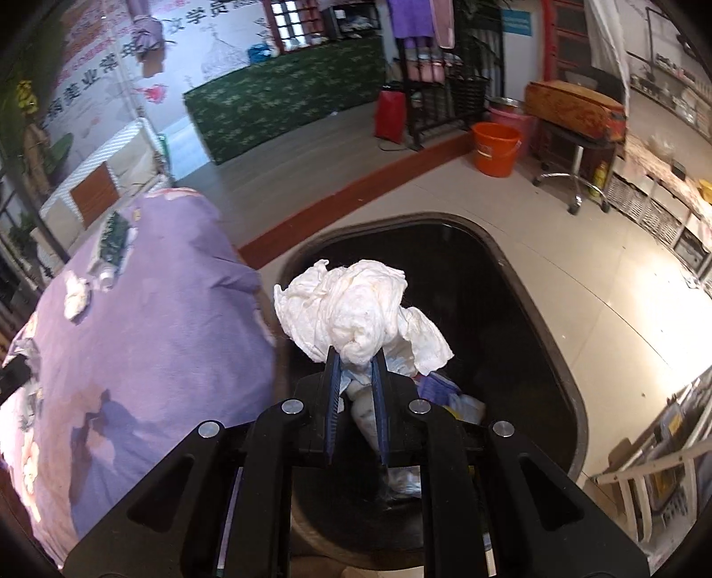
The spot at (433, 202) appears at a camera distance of 1.25 metres.
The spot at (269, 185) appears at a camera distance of 1.42 metres.
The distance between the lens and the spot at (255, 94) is 1.70 metres.
